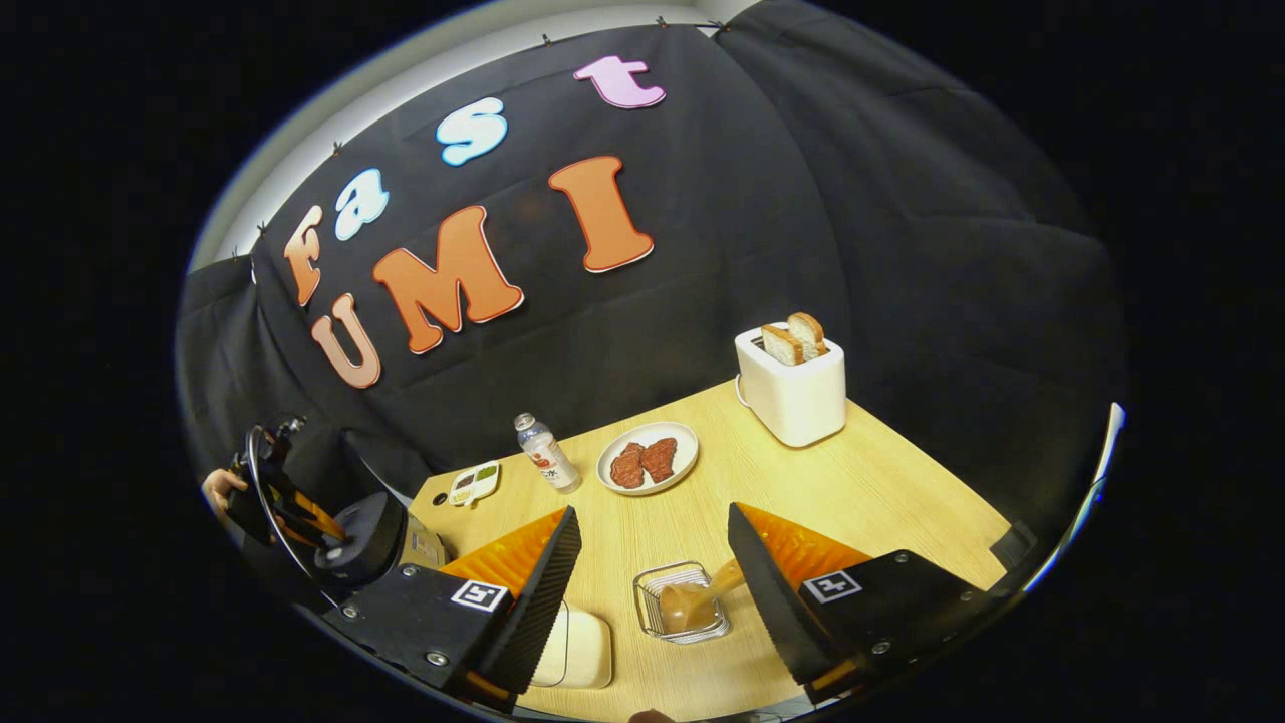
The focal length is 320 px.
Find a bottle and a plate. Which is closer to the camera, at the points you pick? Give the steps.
Bottle: at (537, 443), depth ≈ 53.9 cm
Plate: at (658, 430), depth ≈ 65.8 cm
Comparison: 53.9 < 65.8
Closer to the camera: bottle
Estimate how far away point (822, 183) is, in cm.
59.1
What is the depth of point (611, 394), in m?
0.825
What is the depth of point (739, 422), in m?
0.615
